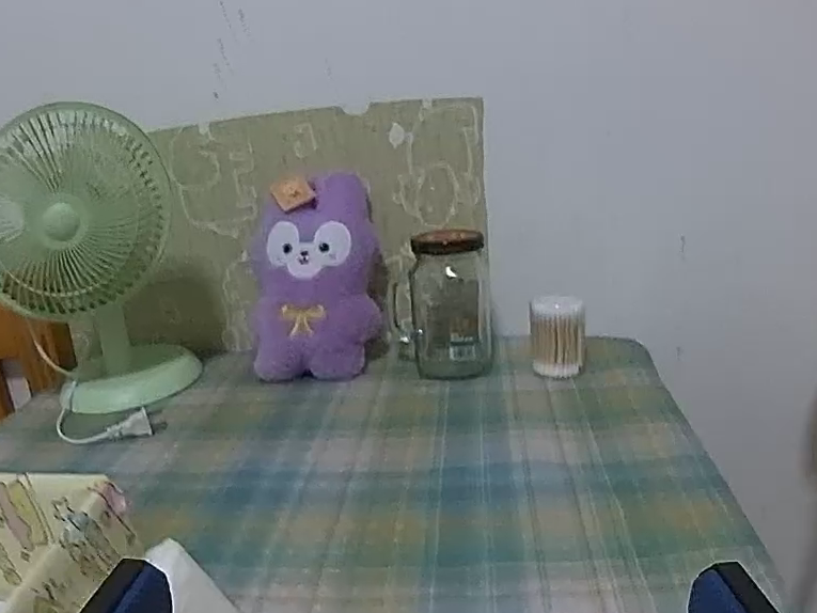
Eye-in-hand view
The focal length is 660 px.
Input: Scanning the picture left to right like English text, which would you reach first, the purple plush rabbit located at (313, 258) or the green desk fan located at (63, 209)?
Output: the green desk fan
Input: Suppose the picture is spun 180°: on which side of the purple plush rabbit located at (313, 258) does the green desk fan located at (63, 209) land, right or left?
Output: right
